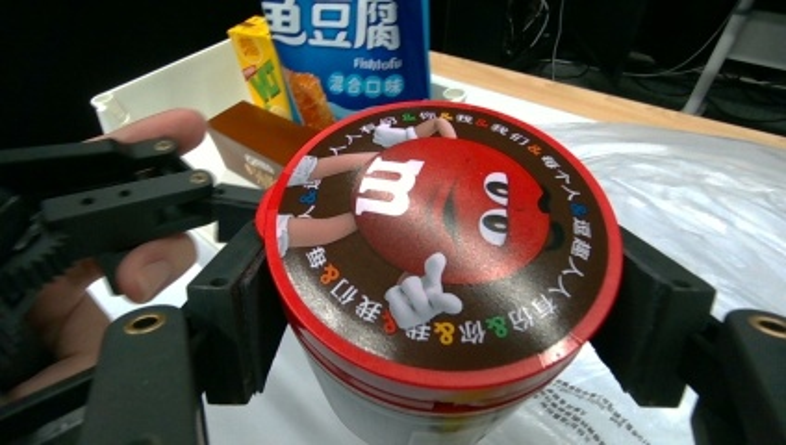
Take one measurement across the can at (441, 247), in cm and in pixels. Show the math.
True size ≈ 7.0 cm
Edge pixels: (371, 107), (519, 402)
Size in pixels = √((519 − 371)² + (402 − 107)²) = 330 px
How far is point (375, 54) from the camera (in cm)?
28.6
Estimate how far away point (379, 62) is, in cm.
28.7
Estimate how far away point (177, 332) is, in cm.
6.2
